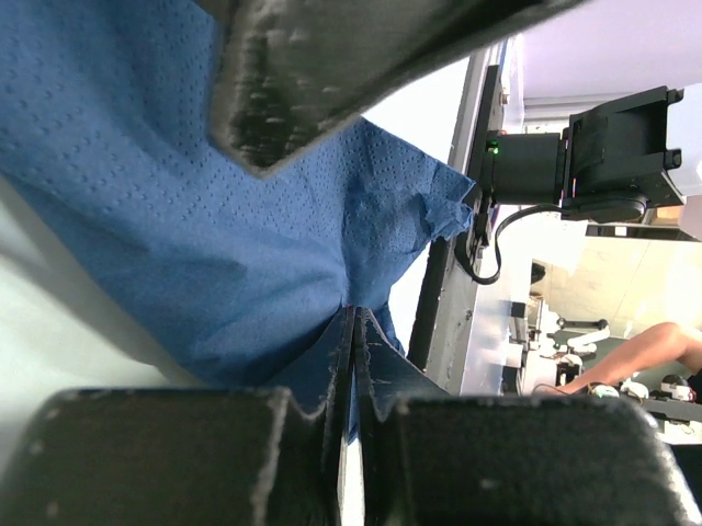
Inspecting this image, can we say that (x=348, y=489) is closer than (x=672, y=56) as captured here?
Yes

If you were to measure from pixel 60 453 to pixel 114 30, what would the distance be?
62 millimetres

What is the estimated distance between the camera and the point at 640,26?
0.55 meters

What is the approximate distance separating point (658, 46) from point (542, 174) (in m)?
0.40

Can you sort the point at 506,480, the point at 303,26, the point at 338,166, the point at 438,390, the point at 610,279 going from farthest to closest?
the point at 610,279 > the point at 338,166 > the point at 438,390 > the point at 303,26 > the point at 506,480

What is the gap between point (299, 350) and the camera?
4.87 inches

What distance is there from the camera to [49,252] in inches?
2.81

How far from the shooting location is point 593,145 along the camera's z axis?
325 millimetres

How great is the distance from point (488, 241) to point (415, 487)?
37.5 cm

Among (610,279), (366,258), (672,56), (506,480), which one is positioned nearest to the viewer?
(506,480)

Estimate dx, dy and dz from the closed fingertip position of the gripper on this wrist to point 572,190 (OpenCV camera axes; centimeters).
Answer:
(17.6, -7.9, 19.1)

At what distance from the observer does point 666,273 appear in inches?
158.20

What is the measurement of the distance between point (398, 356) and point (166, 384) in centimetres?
5.3

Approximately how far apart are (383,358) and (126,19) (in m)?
0.08

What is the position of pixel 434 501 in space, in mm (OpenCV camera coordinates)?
(5, 16, 29)

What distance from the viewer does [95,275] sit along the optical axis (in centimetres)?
7.3

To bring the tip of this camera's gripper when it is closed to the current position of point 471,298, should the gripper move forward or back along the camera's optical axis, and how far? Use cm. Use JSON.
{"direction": "forward", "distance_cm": 24.2}

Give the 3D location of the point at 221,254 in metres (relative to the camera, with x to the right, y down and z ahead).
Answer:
(-0.027, -0.002, 0.087)

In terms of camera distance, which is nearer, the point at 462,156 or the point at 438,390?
the point at 438,390

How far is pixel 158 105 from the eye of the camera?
73 millimetres

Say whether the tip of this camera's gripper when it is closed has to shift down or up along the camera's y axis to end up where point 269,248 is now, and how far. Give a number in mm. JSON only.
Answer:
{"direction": "up", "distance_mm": 22}

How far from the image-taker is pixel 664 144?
298 mm

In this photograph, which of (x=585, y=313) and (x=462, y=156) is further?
(x=585, y=313)

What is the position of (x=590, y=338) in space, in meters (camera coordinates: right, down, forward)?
(1.523, 0.465, 2.748)

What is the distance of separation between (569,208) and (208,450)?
1.198 ft

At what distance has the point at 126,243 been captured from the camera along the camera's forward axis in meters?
0.07

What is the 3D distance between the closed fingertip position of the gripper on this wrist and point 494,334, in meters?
0.49
